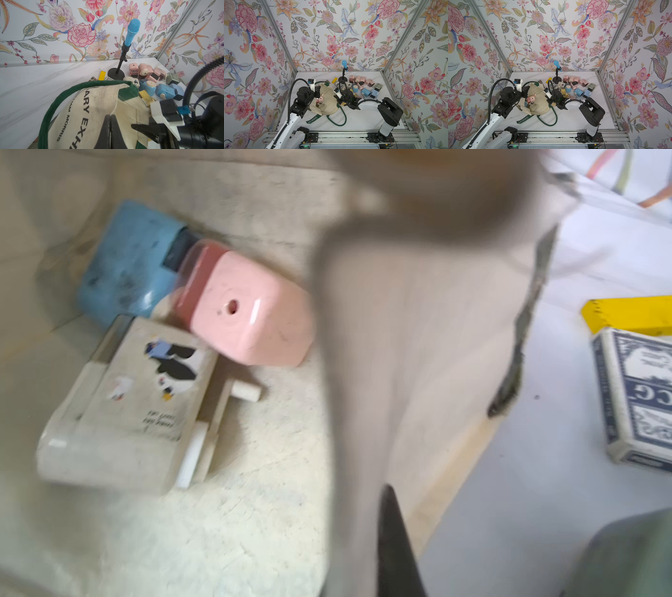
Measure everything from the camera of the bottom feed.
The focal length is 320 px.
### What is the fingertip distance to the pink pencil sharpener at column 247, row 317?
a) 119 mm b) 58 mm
a

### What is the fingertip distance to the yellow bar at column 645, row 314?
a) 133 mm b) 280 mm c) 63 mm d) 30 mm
b

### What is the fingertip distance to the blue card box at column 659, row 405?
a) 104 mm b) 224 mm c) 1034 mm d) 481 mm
b

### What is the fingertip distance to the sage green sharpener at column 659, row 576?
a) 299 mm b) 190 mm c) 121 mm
c

